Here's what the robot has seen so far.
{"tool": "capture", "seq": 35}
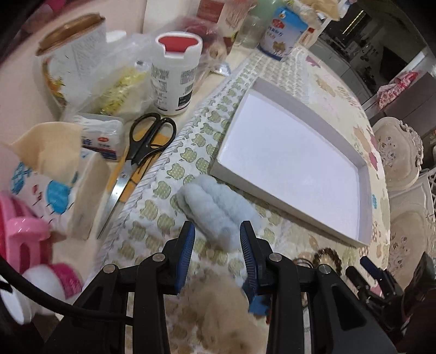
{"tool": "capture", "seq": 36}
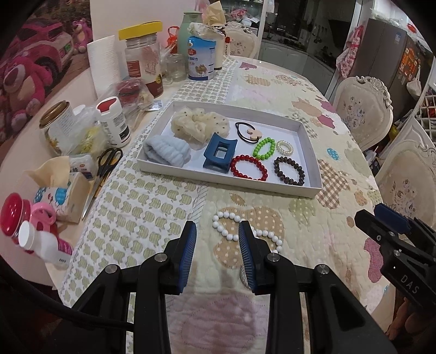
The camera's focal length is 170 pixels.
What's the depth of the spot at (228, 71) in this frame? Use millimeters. 611 mm.
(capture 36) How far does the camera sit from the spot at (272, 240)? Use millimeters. 233 mm.
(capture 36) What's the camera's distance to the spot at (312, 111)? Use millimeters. 485 mm.
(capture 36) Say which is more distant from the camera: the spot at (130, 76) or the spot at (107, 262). The spot at (130, 76).
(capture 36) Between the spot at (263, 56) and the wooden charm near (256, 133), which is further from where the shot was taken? The spot at (263, 56).
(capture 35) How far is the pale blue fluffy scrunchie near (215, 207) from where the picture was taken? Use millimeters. 149 mm.
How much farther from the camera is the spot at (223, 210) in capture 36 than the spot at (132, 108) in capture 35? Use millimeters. 86 mm.
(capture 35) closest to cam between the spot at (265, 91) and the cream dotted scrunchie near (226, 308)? The cream dotted scrunchie near (226, 308).
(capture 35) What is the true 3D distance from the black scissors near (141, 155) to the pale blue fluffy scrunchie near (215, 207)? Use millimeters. 103 mm.
